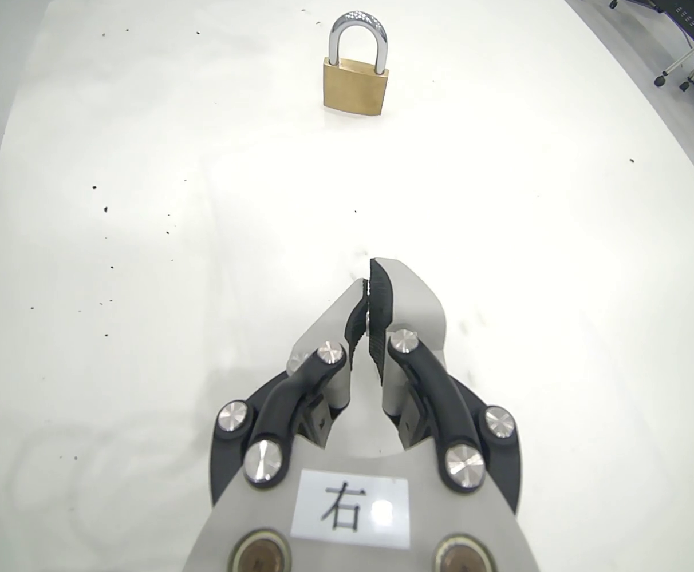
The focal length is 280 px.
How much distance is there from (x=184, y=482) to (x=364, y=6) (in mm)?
397

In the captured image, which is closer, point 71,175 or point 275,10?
point 71,175

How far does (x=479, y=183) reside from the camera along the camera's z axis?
0.605 ft

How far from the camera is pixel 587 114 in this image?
222 millimetres

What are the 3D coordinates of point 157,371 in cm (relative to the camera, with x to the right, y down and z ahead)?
(-9.6, 4.3, 13.8)

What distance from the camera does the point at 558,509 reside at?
0.13 m

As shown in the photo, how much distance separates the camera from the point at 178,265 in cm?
15.5

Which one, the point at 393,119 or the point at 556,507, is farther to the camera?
the point at 393,119

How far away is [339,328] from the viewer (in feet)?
0.33

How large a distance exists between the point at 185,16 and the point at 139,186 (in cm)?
19.1

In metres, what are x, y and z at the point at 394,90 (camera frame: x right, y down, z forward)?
(0.039, -0.157, 0.209)

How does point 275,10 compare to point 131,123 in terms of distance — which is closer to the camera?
point 131,123

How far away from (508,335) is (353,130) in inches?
6.68

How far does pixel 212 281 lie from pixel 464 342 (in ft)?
0.47

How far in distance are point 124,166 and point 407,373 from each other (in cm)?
21.7

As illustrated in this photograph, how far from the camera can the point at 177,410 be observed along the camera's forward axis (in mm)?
133

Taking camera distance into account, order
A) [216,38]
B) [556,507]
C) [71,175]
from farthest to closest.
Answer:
1. [216,38]
2. [71,175]
3. [556,507]

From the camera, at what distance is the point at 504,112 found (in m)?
0.21

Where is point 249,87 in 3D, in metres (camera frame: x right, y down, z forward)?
(-0.074, -0.153, 0.200)

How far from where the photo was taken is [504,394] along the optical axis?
0.14 m

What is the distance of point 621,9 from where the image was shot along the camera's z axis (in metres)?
1.84

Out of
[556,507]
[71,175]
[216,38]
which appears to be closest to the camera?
[556,507]

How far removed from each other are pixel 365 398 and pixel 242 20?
325 mm
